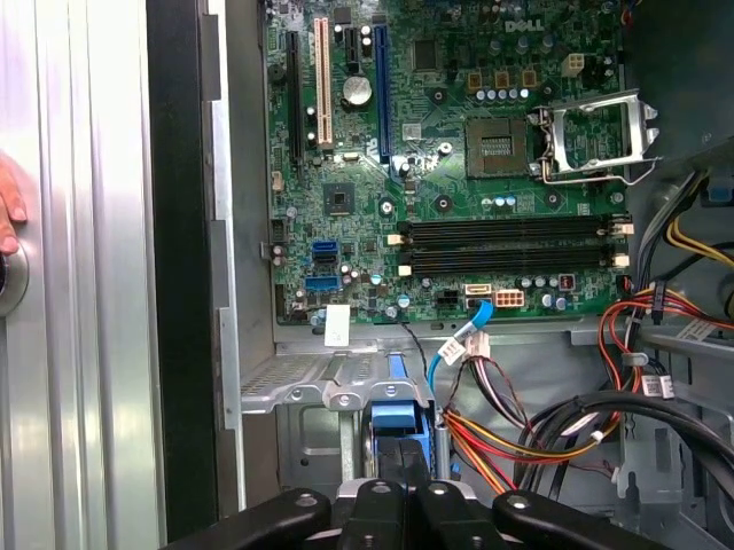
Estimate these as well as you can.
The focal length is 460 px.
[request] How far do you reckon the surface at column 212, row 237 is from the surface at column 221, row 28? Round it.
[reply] 3 inches
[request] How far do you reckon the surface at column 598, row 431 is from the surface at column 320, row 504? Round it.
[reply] 9 inches
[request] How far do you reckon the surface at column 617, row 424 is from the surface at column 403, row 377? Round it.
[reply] 7 inches
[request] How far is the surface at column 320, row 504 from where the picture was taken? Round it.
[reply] 4 inches
